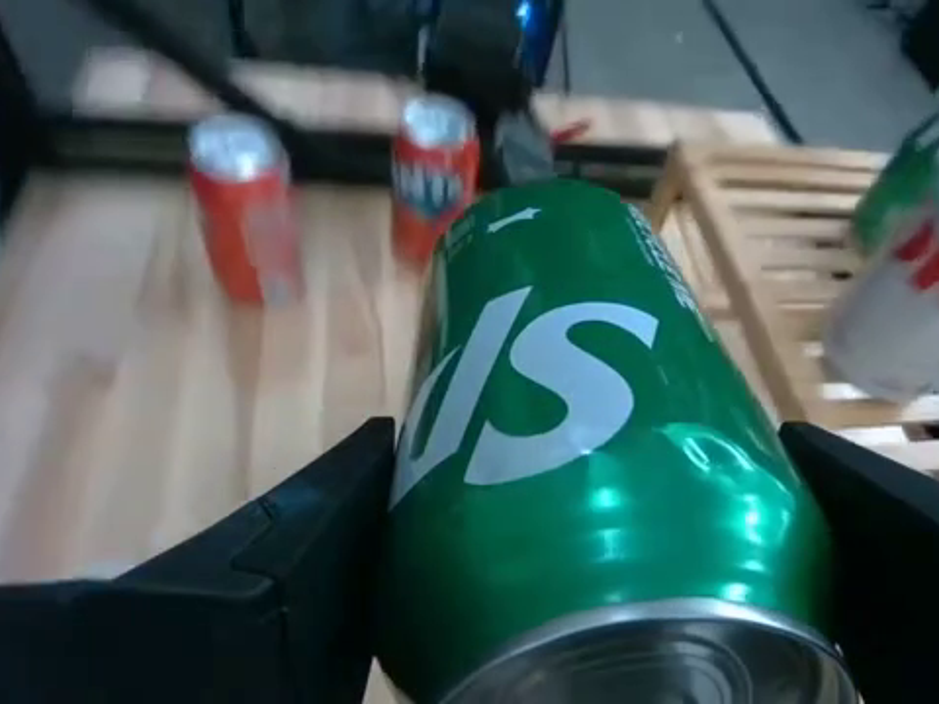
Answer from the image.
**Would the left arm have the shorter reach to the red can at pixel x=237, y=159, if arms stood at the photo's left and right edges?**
yes

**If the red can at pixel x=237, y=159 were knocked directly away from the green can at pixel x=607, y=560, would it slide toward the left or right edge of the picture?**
left

